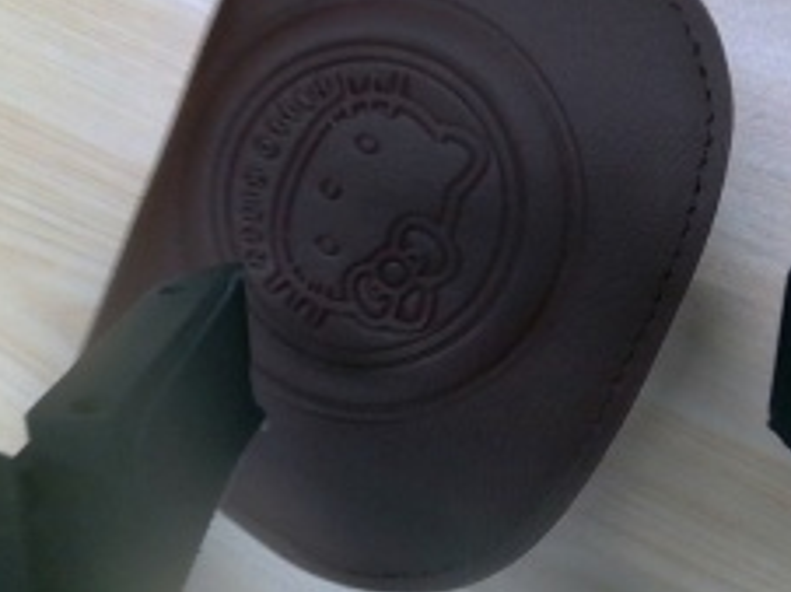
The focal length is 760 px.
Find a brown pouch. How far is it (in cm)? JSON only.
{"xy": [439, 211], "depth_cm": 11.3}
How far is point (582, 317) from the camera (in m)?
0.110
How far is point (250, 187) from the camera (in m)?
0.119
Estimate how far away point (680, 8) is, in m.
0.104
